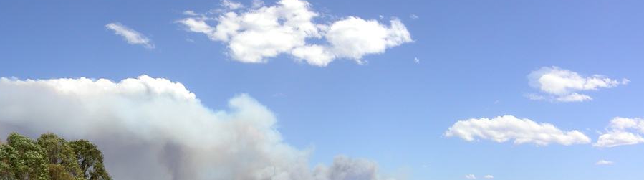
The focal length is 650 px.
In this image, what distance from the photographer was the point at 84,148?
73.0 metres

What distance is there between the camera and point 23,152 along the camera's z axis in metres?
56.9

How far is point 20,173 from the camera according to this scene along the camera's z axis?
5537cm

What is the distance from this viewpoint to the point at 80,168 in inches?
2765

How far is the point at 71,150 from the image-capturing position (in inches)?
2720

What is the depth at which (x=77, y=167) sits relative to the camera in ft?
220
